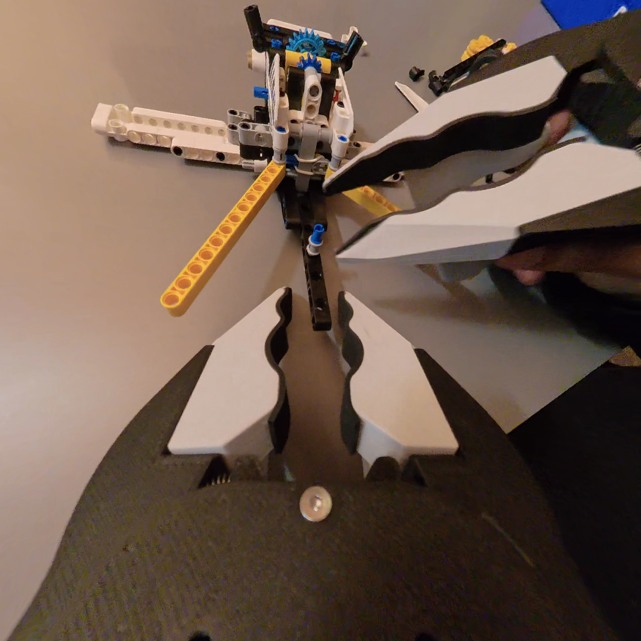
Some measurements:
(1) Tell me the distance between the camera and the surface at <145, 338>.
Solution: 13.3 centimeters
(2) Which sits in front relative to the camera, the surface at <172, 442> or the surface at <105, 317>?
Solution: The surface at <172, 442>
(3) Which is at a greater distance from the camera, the grey counter located at <86, 347> or the surface at <502, 186>?
Solution: The grey counter located at <86, 347>
(4) I need to know which of the surface at <150, 489> and the surface at <69, 280> is farther from the camera.
Solution: The surface at <69, 280>
